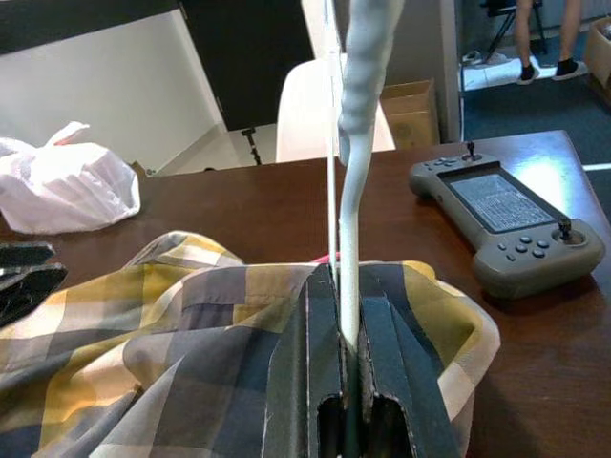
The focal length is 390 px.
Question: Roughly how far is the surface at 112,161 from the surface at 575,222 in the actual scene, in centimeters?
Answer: 63.5

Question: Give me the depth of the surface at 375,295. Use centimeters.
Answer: 8.5

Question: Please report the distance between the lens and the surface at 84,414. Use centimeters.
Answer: 24.5

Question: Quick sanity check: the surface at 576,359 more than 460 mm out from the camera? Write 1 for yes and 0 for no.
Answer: 0

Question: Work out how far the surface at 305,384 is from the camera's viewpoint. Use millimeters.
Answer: 67

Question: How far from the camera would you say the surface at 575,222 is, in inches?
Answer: 11.0

